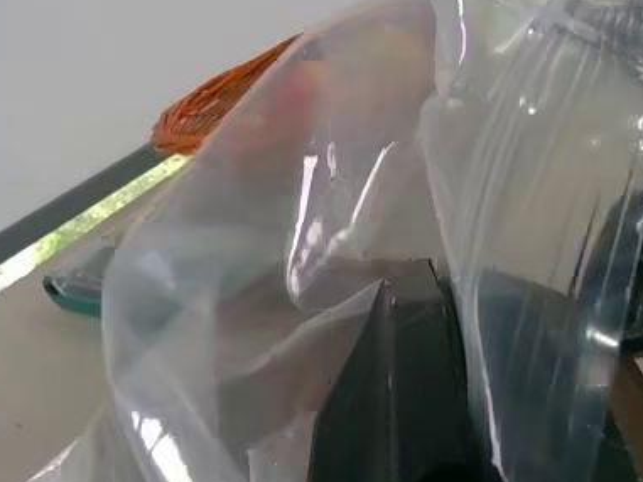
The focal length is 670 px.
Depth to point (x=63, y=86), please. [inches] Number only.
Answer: 28.0
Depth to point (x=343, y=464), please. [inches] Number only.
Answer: 2.4
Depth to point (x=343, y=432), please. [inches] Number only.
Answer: 2.5
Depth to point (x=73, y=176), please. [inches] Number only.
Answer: 28.9
